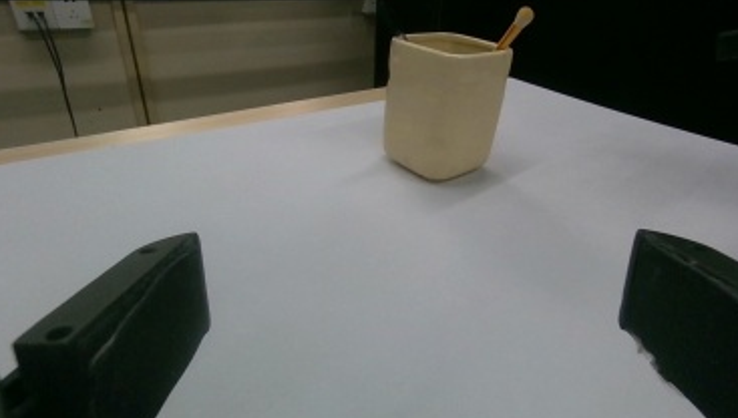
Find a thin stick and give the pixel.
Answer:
[517, 27]

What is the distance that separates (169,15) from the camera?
133.3 centimetres

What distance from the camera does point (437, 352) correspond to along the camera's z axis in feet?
0.726

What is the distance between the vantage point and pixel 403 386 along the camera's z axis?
0.664 ft

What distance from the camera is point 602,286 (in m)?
0.278

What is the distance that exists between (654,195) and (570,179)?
0.074m

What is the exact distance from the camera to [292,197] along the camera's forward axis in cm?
34.4

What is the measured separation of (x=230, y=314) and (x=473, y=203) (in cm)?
21.2

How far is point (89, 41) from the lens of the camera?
4.002 ft

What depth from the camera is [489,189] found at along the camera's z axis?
0.380 metres

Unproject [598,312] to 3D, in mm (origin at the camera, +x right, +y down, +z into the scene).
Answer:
(136, 62, 256)

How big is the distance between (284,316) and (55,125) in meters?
1.351

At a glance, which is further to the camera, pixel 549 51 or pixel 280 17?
pixel 280 17

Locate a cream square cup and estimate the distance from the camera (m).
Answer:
[443,103], 0.342 m

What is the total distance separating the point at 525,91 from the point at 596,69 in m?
0.409

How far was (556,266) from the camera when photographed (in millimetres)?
292

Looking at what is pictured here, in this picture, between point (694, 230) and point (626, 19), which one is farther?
point (626, 19)

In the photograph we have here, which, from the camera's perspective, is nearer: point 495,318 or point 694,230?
point 495,318

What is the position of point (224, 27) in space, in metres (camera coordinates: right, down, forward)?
(-0.479, -0.602, 1.447)
